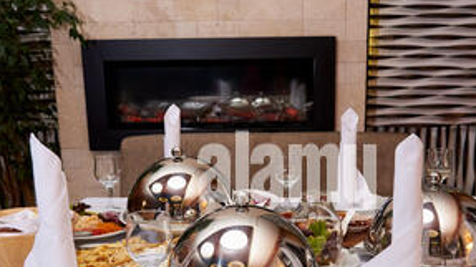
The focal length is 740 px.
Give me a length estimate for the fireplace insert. roughly 1.22 m
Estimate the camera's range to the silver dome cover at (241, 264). roughly 1.20 m
